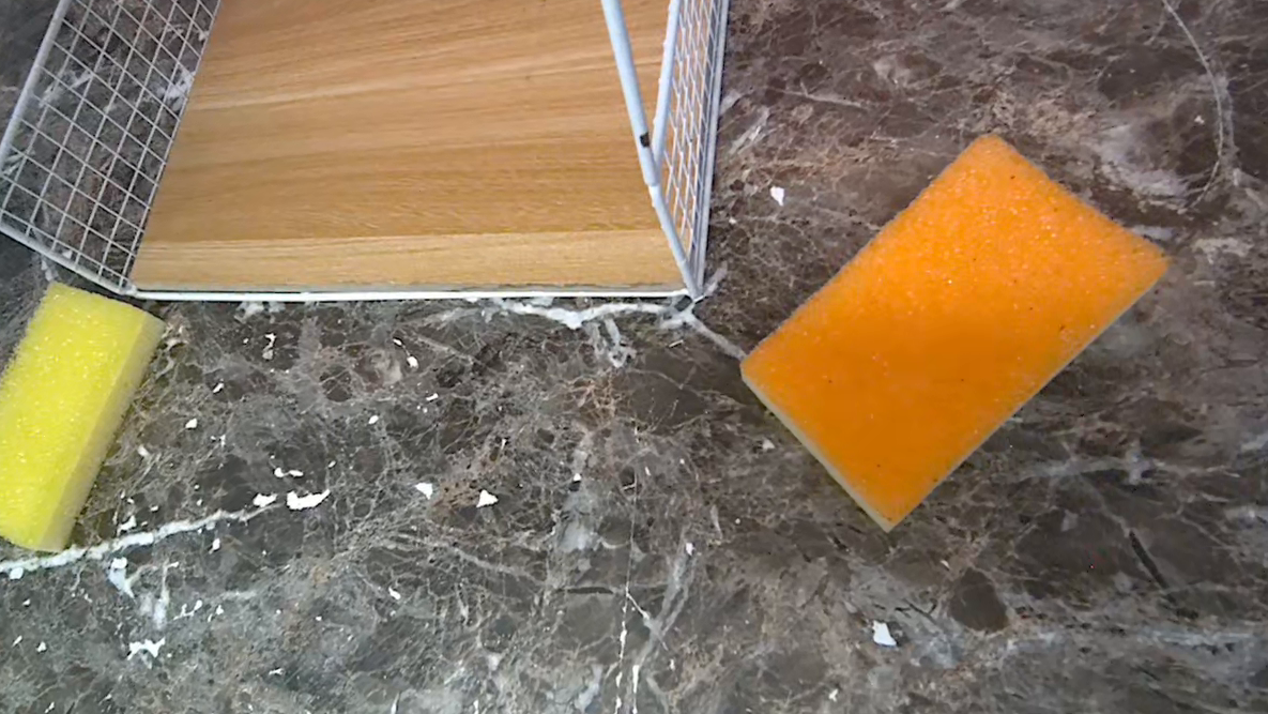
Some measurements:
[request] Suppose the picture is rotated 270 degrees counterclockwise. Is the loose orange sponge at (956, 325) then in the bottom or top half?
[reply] bottom
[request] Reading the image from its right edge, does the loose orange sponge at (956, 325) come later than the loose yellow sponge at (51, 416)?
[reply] no
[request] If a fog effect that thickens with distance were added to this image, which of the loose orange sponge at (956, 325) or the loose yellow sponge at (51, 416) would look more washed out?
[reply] the loose yellow sponge
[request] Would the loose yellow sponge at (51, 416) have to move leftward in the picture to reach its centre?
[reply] no
